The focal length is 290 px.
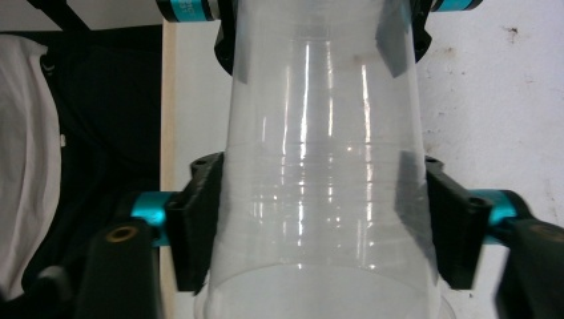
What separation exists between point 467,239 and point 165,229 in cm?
7.3

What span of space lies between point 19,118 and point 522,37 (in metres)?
0.50

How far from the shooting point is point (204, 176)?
0.270ft

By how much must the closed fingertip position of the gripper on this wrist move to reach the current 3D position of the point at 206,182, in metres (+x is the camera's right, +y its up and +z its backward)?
(-0.030, 0.000, 0.032)

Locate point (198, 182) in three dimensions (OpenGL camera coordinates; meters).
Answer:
(-0.023, -0.006, -0.079)

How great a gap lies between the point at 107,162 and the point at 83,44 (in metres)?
0.18

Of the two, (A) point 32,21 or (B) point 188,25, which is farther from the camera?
(A) point 32,21

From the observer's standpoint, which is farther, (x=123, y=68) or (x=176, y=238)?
(x=123, y=68)

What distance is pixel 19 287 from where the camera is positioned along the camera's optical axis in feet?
1.06

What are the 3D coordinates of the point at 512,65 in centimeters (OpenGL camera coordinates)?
(16.9, 6.8, -21.0)

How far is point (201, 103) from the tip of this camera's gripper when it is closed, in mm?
137

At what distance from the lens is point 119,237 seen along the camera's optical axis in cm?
6.3

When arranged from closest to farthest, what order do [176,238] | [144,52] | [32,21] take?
[176,238]
[144,52]
[32,21]

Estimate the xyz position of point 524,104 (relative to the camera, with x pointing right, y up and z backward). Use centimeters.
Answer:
(17.4, 3.9, -20.5)

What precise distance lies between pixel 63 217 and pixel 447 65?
41.2cm

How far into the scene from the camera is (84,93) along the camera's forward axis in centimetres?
36.6

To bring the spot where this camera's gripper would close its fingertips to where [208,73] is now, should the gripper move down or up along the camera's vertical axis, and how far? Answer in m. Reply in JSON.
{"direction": "up", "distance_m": 0.073}

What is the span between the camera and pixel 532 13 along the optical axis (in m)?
0.21

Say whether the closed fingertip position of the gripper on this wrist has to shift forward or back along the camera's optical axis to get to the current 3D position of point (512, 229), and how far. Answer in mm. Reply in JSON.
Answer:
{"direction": "back", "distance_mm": 49}

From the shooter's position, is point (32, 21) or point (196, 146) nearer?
point (196, 146)

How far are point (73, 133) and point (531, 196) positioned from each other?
460 millimetres

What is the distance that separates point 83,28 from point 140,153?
35.6cm

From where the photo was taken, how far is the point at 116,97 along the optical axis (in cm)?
37.0

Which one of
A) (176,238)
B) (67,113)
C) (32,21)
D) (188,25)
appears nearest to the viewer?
(176,238)

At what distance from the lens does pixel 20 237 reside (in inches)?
12.28

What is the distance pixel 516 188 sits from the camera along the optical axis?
0.20 m

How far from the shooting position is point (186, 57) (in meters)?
0.23
